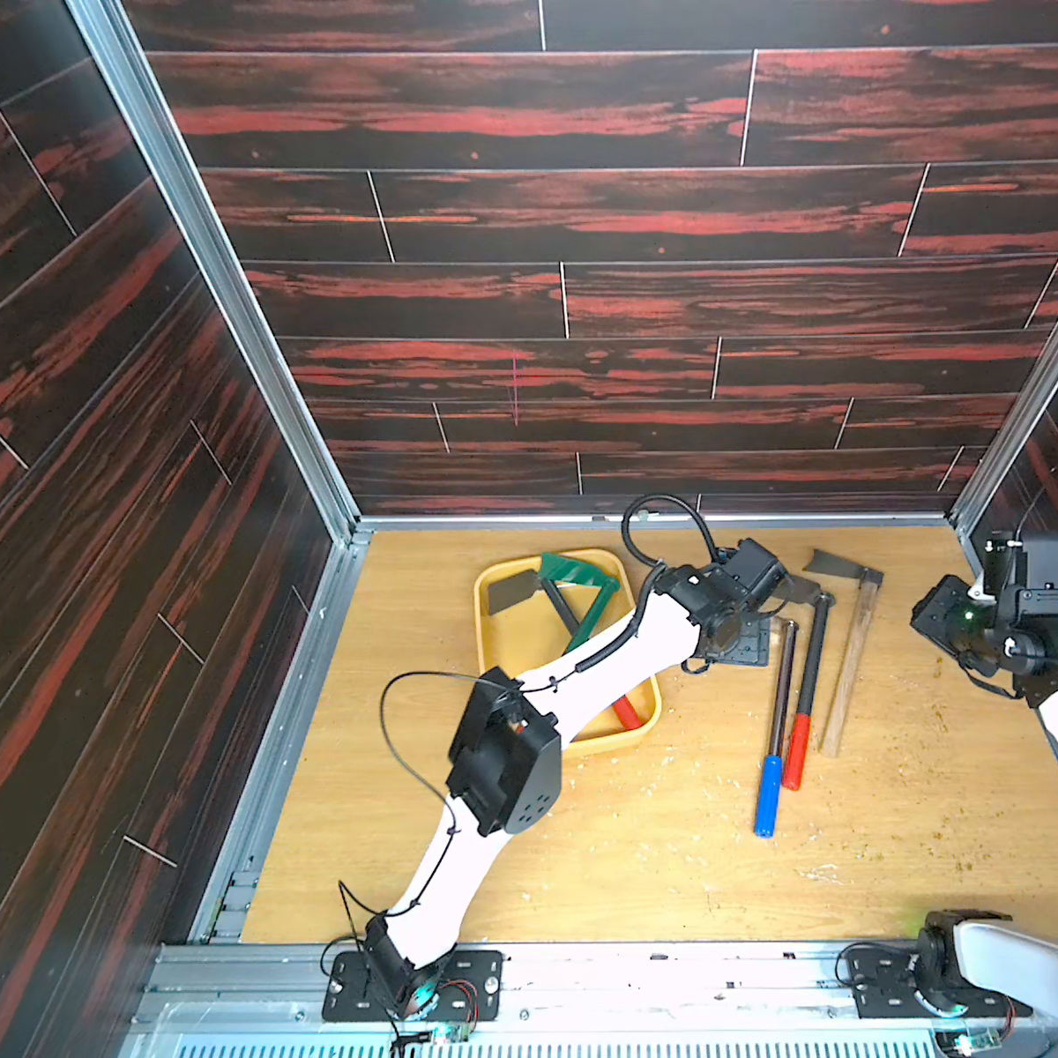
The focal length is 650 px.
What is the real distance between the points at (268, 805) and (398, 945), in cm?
39.2
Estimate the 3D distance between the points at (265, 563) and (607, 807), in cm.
64.5
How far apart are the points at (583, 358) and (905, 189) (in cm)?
47.0
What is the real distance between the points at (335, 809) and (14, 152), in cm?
78.3
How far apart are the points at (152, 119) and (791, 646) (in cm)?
105.9
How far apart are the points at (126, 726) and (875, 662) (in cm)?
101.7
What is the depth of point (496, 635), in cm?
106.8
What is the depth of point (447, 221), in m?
0.832
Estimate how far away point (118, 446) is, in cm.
71.2
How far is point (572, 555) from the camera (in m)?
1.095
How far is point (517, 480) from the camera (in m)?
1.176
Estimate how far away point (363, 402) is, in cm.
104.8
